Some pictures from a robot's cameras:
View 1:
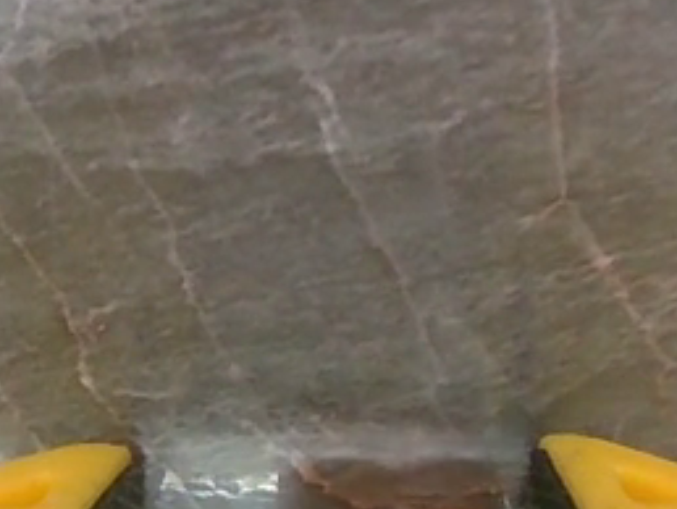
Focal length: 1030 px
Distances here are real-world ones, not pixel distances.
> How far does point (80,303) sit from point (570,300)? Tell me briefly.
4 centimeters or so.
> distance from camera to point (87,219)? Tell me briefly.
Around 8 centimeters.
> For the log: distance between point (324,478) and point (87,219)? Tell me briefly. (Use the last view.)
approx 3 centimeters
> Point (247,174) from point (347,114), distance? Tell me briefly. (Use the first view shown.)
approx 1 centimeter
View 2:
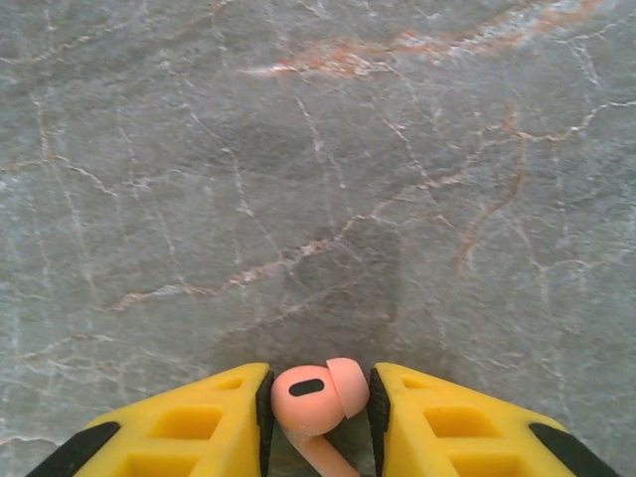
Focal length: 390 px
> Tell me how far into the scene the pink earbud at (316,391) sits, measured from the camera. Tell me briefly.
Maybe 9 centimeters.
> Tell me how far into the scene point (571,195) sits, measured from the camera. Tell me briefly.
Approximately 10 centimeters.
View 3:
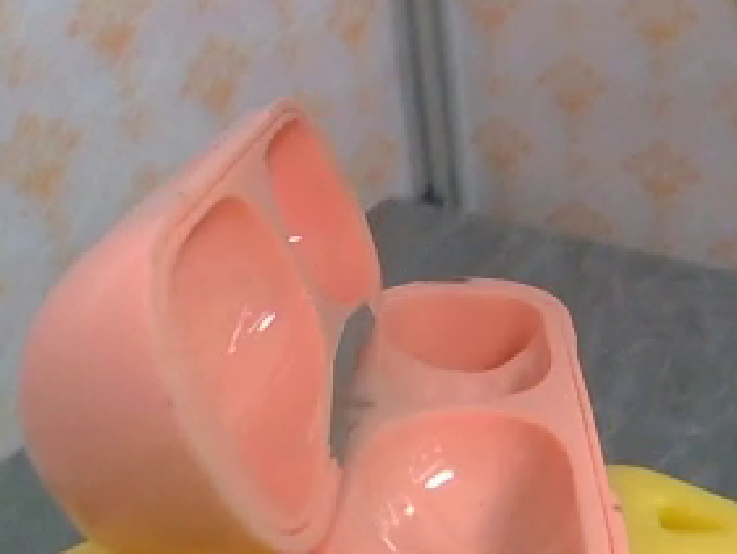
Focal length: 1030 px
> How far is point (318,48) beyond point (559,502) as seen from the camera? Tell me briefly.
About 68 centimeters further away.
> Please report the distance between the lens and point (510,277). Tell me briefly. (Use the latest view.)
Somewhere near 73 centimeters.
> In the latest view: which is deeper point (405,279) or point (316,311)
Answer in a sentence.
Point (405,279) is the farther one.
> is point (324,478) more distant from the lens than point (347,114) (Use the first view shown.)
yes
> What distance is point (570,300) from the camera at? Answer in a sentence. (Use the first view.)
The camera is 9 centimeters from point (570,300).
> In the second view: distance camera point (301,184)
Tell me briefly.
10 centimeters, roughly.
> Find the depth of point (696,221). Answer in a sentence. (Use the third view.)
The depth is 76 centimeters.
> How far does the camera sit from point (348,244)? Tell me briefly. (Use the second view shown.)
About 10 centimeters from the camera.
